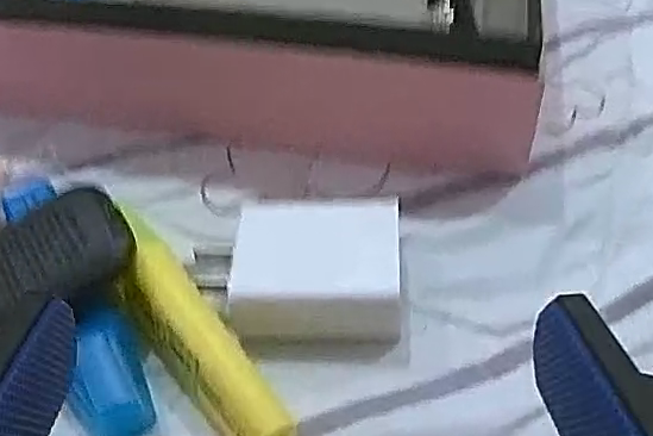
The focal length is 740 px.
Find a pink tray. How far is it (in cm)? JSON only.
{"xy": [196, 86], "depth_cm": 26.3}
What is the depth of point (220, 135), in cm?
27.6
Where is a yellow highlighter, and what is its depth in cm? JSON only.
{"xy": [208, 348], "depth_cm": 19.0}
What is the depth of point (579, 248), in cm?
22.9
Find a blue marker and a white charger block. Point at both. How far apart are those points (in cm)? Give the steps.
Blue marker: pixel (107, 378), depth ≈ 19.1 cm
White charger block: pixel (315, 271), depth ≈ 20.7 cm
Difference across the image ≈ 6.5 cm
Depth difference = 20.7 − 19.1 = 1.6 cm
Straight-line distance = √(difference across the image² + depth difference²) = √(6.5² + 1.6²) = 6.7 cm
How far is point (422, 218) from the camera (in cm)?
24.4
